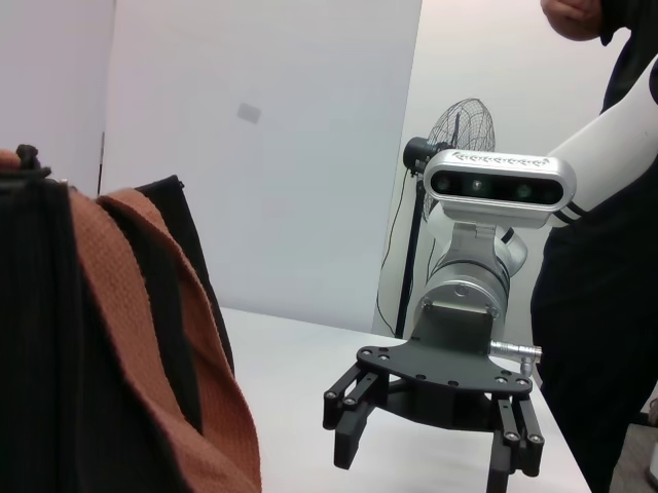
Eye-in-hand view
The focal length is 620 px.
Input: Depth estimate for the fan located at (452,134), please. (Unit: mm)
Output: 2998 millimeters
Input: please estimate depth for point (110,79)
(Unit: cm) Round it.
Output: 83 centimeters
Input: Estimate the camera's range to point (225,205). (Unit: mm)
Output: 837 millimeters
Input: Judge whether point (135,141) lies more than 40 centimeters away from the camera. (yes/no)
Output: yes
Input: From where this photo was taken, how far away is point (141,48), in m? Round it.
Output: 0.82 meters
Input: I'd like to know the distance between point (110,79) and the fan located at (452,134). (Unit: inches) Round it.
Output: 93 inches
